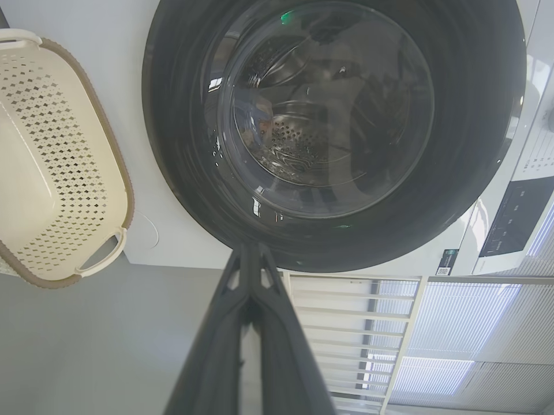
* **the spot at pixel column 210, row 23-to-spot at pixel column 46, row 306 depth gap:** 9 centimeters
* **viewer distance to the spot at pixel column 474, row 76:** 32 centimeters
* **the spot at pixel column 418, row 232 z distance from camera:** 43 centimeters
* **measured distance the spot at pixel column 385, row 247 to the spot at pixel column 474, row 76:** 25 centimeters
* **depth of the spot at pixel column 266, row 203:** 47 centimeters
